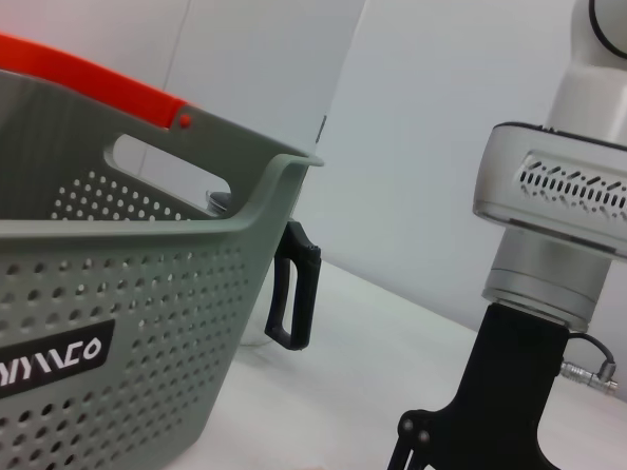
Prompt: Is the distance from the camera to the bin wall at pixel (106, 298) smaller than the distance from the camera to pixel (132, 399)? (Y/N)
Response: Y.

Prompt: Which of these two is further from the camera: pixel (10, 355), pixel (532, 18)?
Response: Pixel (532, 18).

Prompt: Measured from the camera, is pixel (128, 442) farther than pixel (434, 69)? (Y/N)
Response: N.

Prompt: Give me the depth of pixel (521, 100). Use millimeters. A rough figure will do.
Response: 871 mm.

Prompt: Pixel (520, 55) — depth? Use millimeters. A rough figure will do.
Response: 868 mm.

Prompt: What's the as-the-crow-flies distance from pixel (521, 100) to the bin wall at pixel (106, 298)? Use millimeters. A rough figure will do.
Response: 744 mm.

Prompt: What's the 3D distance pixel (10, 355) to pixel (132, 399)? Use millimeters. A rough figure will do.
Response: 86 mm.

